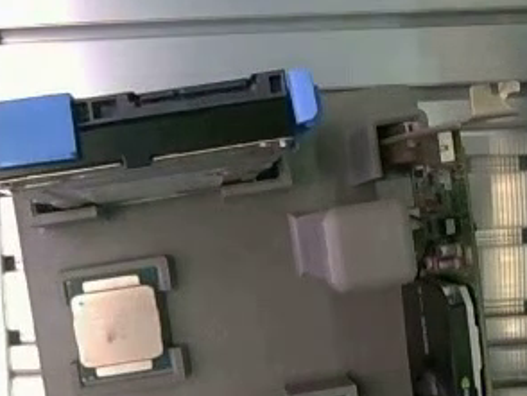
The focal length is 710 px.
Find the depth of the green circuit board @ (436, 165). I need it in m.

0.316 metres

